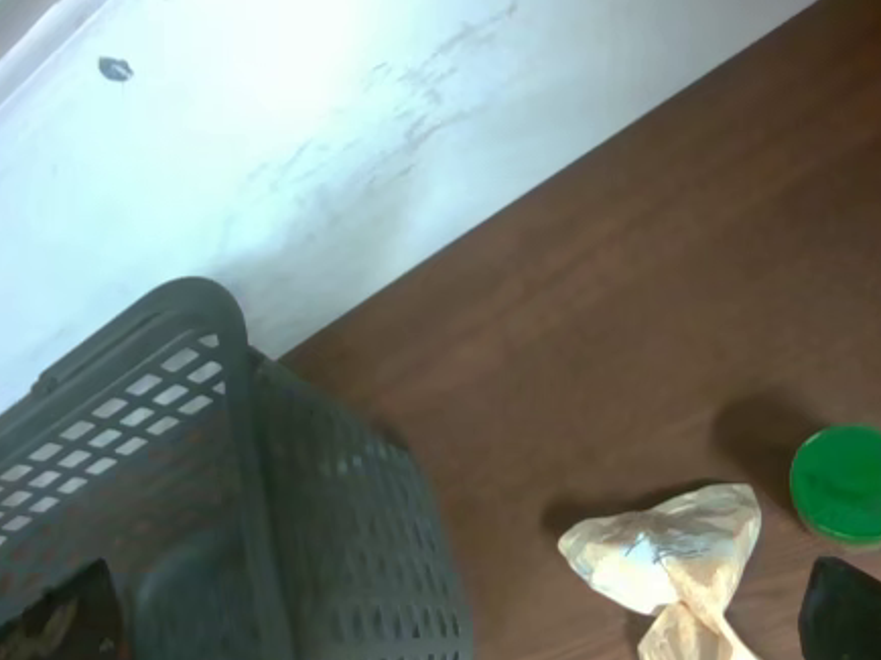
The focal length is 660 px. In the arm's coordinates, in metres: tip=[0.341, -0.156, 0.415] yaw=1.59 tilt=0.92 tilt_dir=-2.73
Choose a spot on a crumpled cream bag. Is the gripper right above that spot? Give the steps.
Crumpled cream bag: pixel (676, 577)
Going straight down, the gripper lands at: (751, 622)
Gap right in the picture ≈ -0.034 m
Gap up in the picture ≈ 0.025 m
Picture right, in the arm's axes = (cos(yaw), sin(yaw)) = (cos(1.59), sin(1.59)) = (-0.019, 1.000)
Picture up, in the arm's axes = (-sin(yaw), cos(yaw)) = (-1.000, -0.019)
Move = gap right × picture right + gap up × picture up = -0.034 × (-0.019, 1.000) + 0.025 × (-1.000, -0.019) = (-0.024, -0.034) m
Goal = tip + move = (0.341, -0.156) + (-0.024, -0.034) = (0.317, -0.190) m
Distance to move = √((-0.024)² + (-0.034)²) = 0.042 m
Lined up (within 0.02 m)? 0.042 ≥ 0.02, so no
